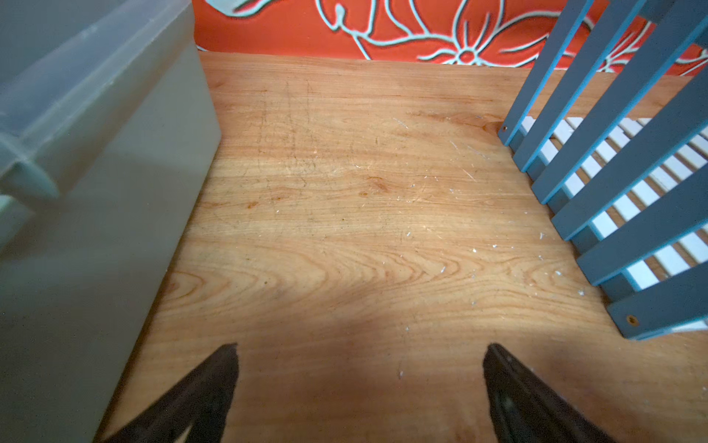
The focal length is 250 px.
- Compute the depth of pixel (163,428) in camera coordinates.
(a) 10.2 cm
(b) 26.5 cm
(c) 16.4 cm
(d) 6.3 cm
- d
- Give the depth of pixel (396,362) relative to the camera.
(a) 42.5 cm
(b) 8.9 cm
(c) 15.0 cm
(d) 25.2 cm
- c
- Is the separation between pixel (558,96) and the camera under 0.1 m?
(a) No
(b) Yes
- a
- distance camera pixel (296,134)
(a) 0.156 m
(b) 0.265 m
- b
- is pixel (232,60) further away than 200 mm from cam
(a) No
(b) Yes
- b
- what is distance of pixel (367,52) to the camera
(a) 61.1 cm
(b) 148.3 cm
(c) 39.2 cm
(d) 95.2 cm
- c
